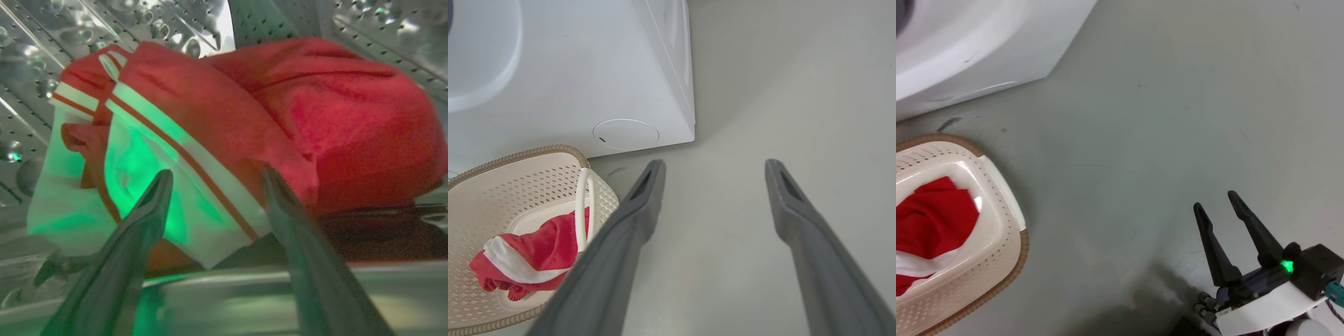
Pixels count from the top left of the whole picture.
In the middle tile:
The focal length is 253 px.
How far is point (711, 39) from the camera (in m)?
0.67
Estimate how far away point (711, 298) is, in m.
0.40
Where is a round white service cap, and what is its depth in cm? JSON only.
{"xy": [625, 133], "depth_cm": 45.6}
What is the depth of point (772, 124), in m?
0.52
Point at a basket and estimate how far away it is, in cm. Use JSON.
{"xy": [450, 226], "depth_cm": 42.0}
